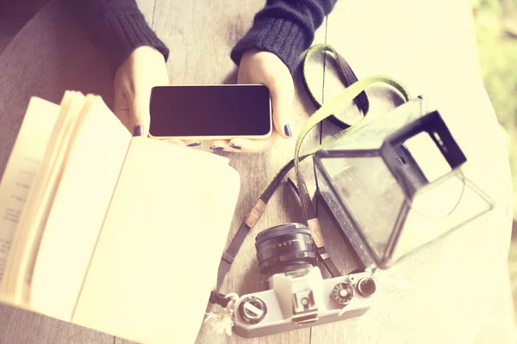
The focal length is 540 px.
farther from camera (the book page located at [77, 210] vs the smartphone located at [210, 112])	smartphone
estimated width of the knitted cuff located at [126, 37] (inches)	3.3
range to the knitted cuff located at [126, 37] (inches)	25.7
